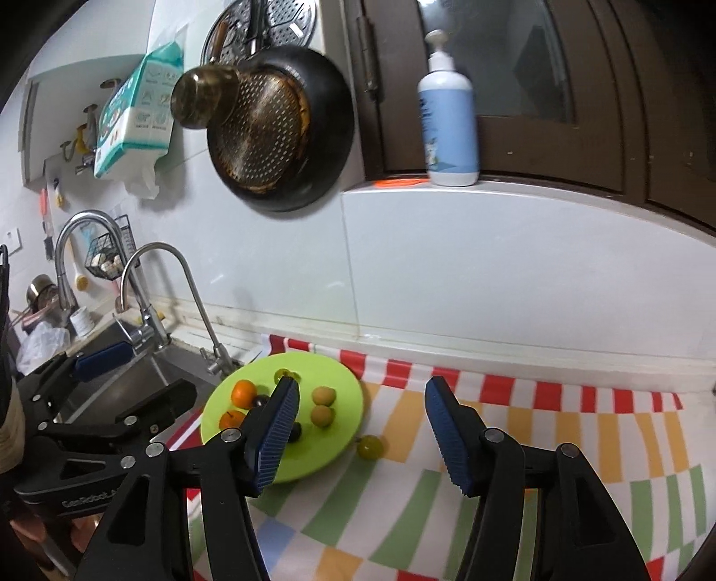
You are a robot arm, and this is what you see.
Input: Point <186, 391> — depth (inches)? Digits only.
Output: 4.6
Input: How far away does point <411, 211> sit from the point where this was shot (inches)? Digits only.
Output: 11.3
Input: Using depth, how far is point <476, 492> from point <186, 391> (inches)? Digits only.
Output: 5.3
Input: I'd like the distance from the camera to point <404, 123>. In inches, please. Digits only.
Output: 11.6
